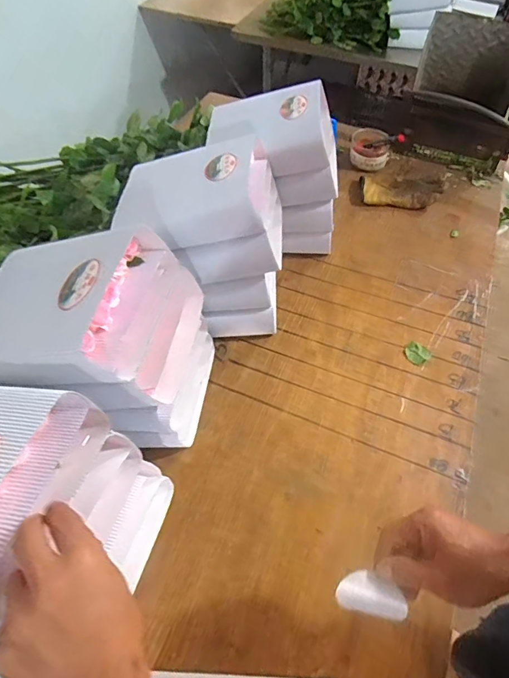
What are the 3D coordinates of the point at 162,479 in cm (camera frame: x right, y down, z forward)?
(-11.3, 17.6, 61.7)

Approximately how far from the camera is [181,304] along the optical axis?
2.013 feet

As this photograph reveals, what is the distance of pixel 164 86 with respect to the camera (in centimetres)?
180.9

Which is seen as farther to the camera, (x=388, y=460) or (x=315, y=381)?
(x=315, y=381)

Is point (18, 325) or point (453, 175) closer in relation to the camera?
point (18, 325)

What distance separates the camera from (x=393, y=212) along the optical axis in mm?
940

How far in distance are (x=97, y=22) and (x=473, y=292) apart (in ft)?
5.562

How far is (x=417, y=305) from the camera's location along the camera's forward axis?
81.2 centimetres

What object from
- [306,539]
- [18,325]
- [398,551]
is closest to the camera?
[398,551]

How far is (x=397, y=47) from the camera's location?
4.346ft

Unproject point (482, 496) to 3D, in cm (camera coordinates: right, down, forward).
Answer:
(67.5, 45.3, 124.8)

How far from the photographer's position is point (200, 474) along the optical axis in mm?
685

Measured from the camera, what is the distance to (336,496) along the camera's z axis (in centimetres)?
65.0

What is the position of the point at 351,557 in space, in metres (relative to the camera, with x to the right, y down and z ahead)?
(0.137, 0.287, 0.610)

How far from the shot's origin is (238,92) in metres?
1.794

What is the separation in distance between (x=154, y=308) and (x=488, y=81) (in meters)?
1.240

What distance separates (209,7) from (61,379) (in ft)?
5.546

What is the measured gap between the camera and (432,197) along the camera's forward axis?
92.8 cm

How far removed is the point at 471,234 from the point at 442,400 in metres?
0.420

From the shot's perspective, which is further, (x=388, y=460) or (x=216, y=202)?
(x=388, y=460)

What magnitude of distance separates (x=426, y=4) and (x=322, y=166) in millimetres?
1076

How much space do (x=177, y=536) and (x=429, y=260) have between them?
0.678 metres

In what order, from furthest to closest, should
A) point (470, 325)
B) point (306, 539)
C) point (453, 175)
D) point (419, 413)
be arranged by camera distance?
point (453, 175)
point (470, 325)
point (419, 413)
point (306, 539)
